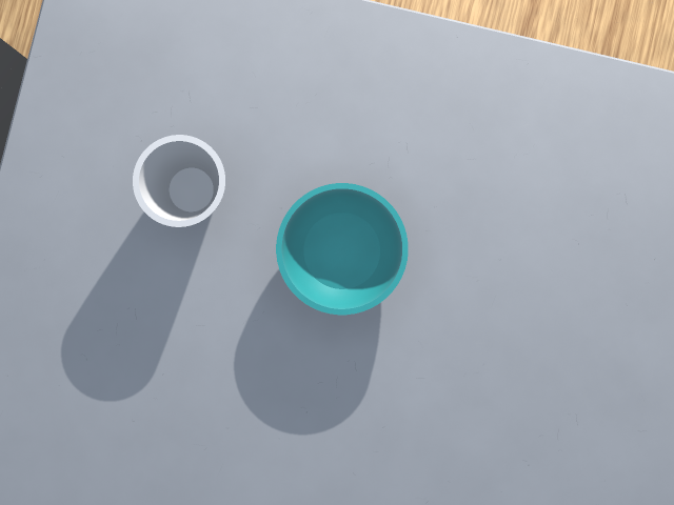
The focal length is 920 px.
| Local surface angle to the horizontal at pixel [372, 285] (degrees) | 52° |
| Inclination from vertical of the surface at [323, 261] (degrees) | 90° |
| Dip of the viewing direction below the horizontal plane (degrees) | 87° |
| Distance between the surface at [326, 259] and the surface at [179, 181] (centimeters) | 12.3 centimetres |
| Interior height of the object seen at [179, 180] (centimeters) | 5.2 centimetres |
